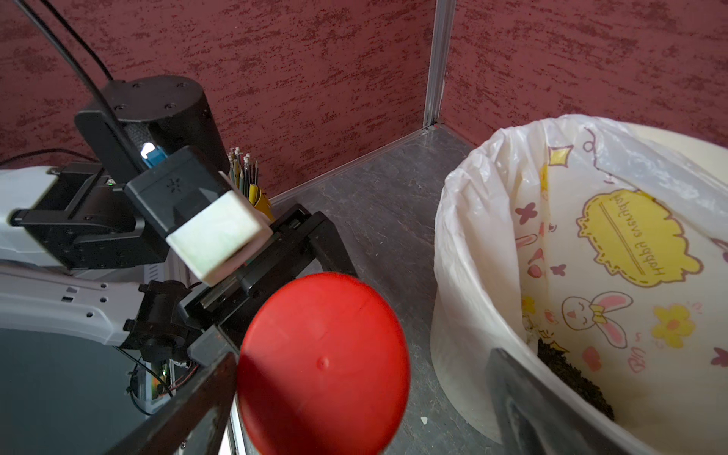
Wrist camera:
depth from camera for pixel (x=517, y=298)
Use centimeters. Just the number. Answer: 24.7
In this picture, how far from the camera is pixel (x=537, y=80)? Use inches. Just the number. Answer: 20.4
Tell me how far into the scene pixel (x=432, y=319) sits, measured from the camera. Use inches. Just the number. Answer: 16.1
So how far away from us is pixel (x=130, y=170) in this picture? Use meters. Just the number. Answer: 0.165
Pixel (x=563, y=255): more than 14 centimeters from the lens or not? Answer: yep
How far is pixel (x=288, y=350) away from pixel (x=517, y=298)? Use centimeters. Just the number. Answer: 23.8
